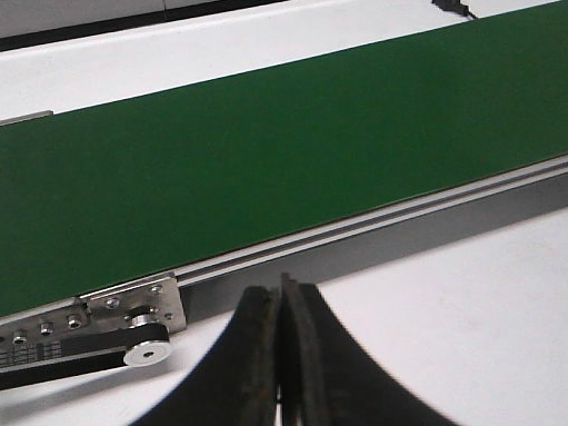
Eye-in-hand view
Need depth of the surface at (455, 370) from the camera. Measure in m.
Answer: 0.345
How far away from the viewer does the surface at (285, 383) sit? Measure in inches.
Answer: 4.4
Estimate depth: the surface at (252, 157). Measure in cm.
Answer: 36.0
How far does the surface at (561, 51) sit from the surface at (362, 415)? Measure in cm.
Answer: 43.3
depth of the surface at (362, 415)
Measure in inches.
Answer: 2.8
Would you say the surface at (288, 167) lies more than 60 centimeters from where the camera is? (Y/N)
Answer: N
